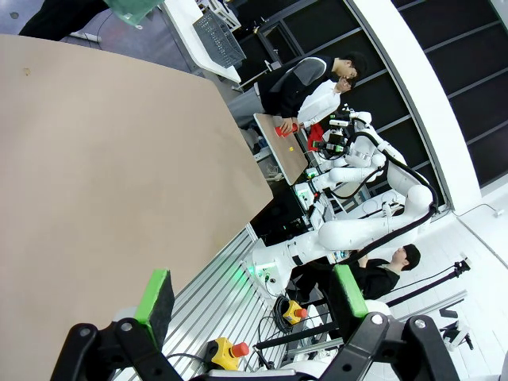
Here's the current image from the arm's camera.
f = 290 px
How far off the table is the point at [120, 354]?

28 cm

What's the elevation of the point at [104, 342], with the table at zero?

28 cm

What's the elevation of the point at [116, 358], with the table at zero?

28 cm

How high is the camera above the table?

38 cm

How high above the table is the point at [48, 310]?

0 cm

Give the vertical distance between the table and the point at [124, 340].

29 cm

